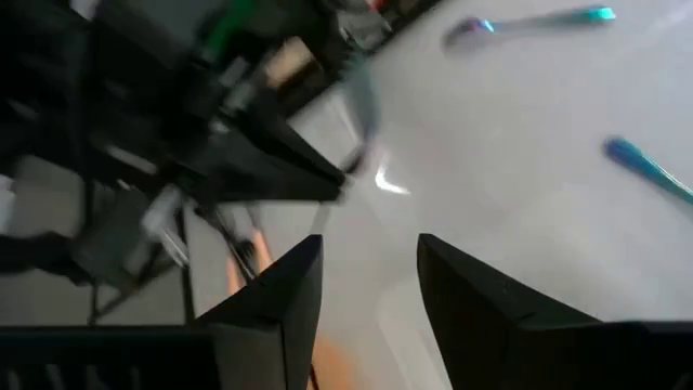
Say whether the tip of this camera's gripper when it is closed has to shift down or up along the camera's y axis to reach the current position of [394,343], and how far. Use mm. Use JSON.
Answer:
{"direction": "down", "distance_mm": 126}

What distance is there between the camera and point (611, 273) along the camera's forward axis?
0.907 ft

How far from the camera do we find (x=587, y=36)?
1.194 feet

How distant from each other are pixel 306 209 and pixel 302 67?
0.237 meters

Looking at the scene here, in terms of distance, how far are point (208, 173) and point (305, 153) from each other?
2.26 inches

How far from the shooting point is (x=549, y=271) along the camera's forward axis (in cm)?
29.8

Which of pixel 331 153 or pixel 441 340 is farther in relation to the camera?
pixel 331 153

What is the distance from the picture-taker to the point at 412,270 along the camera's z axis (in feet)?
1.185

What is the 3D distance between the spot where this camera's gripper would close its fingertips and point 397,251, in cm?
27.5

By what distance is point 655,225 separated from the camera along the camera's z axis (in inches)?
10.81

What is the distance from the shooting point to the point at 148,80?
0.154m

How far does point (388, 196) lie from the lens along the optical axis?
411mm

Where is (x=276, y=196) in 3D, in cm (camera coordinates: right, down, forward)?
(-3.9, 0.2, 20.1)

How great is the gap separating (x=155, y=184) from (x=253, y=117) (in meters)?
0.060

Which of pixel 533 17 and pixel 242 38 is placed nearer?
pixel 242 38

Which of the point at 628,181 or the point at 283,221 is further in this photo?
the point at 283,221

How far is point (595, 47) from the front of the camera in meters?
0.355

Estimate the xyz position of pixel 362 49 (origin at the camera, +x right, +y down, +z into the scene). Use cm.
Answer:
(2.4, -21.1, 51.6)

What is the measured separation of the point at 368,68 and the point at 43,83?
413 millimetres

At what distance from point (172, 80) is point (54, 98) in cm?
5.9

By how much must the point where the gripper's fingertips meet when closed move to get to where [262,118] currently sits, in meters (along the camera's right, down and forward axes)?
(-0.056, -0.060, 0.084)

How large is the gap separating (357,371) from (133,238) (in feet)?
0.897

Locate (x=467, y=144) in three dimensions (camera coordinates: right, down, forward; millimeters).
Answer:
(133, -54, 386)

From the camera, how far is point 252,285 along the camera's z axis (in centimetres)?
7.1

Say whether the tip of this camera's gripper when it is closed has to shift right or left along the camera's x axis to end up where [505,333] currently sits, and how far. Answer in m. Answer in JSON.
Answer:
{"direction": "right", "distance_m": 0.018}

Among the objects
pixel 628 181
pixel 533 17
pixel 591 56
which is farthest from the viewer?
pixel 533 17

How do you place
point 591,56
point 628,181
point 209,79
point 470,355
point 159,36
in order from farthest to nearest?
point 591,56 → point 628,181 → point 209,79 → point 159,36 → point 470,355
